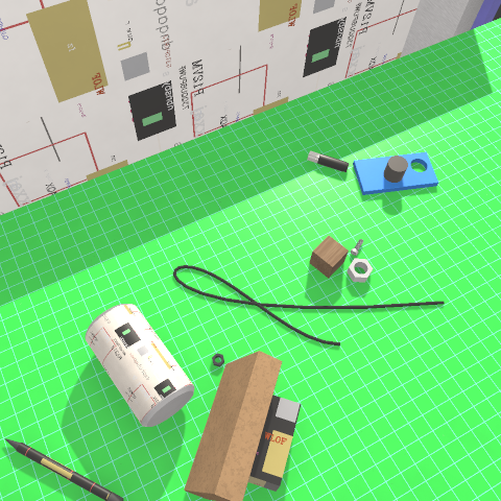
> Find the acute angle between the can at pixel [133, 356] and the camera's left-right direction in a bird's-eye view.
52°
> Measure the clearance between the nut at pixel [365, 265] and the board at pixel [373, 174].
10.5 cm
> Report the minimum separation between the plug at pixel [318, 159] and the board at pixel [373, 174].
0.8 cm
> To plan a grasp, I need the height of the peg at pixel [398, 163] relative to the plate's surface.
2.5 cm
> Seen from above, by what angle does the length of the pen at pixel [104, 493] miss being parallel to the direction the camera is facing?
69°
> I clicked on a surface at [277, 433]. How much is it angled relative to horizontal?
0°
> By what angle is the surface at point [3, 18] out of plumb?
0°
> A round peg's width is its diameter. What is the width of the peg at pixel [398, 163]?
2.6 cm
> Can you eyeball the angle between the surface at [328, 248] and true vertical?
90°
